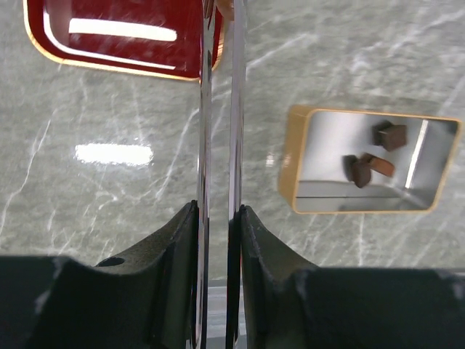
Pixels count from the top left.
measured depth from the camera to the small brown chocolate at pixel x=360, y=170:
344 millimetres
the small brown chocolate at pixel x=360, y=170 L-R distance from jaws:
161 millimetres right
